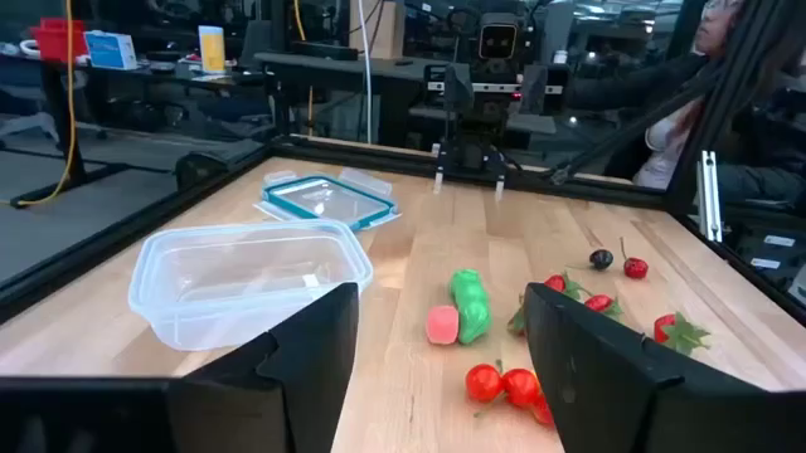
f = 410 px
Am I closer to the strawberry @ <678, 334> or to the green pea pod? -> The green pea pod.
